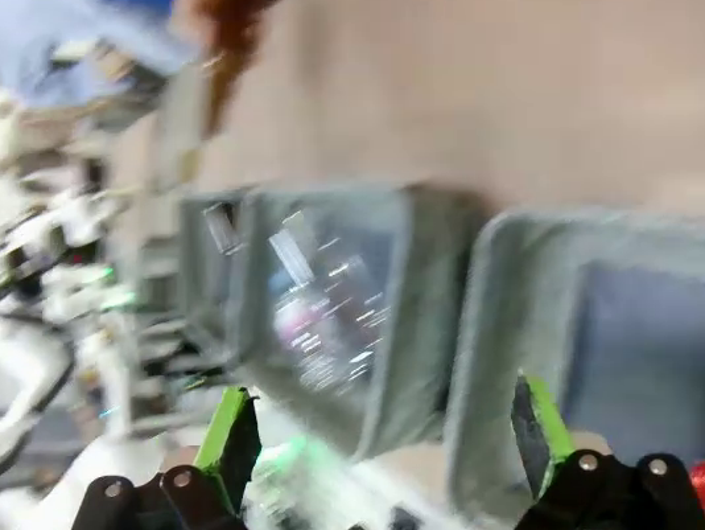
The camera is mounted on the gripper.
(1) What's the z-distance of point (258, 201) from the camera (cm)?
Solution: 56.4 centimetres
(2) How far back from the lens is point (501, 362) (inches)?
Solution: 13.5 inches
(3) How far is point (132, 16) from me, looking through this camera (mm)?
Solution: 809 millimetres
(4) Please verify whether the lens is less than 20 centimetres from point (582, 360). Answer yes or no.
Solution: No
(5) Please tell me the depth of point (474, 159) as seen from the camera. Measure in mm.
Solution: 406 millimetres
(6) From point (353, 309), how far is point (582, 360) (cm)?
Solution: 27.5 centimetres
